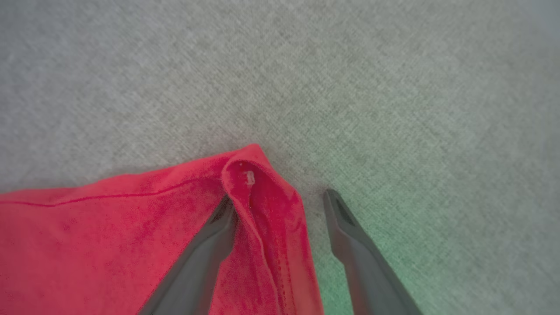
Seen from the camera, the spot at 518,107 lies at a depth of 110 millimetres.
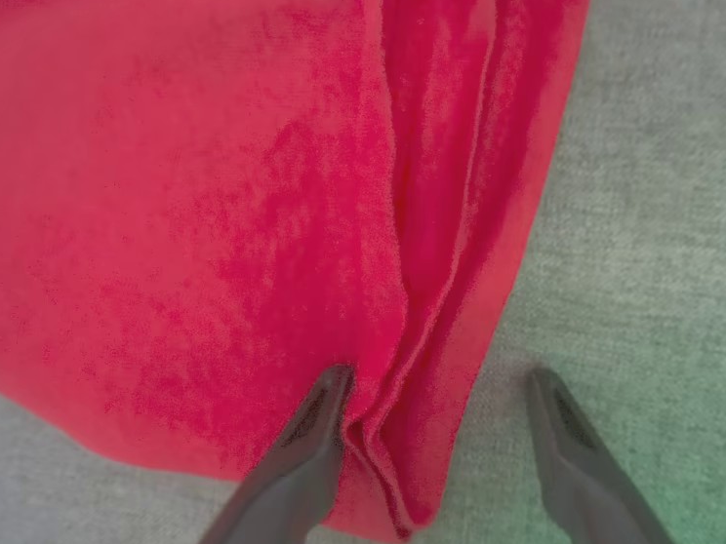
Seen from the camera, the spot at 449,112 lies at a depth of 95 millimetres.
